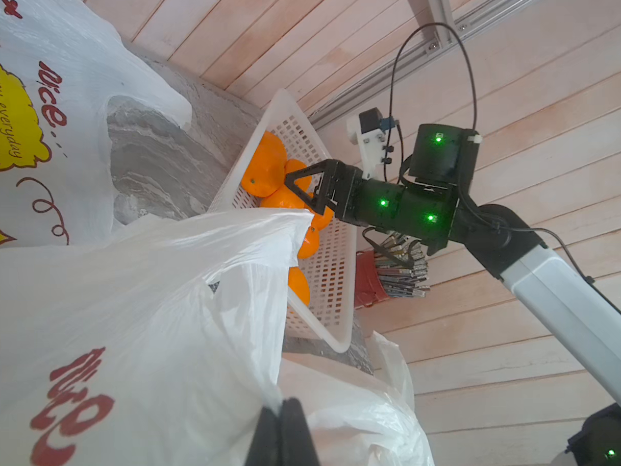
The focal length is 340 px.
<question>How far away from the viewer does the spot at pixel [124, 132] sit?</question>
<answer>Approximately 0.385 m.</answer>
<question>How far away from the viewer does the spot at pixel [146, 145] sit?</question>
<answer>Approximately 0.409 m.</answer>
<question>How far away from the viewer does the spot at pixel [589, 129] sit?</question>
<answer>Approximately 0.643 m.</answer>
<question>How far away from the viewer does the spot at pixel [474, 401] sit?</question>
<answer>Approximately 0.730 m.</answer>
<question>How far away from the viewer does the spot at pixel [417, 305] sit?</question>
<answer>Approximately 0.780 m.</answer>
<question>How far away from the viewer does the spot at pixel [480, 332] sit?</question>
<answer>Approximately 0.724 m.</answer>
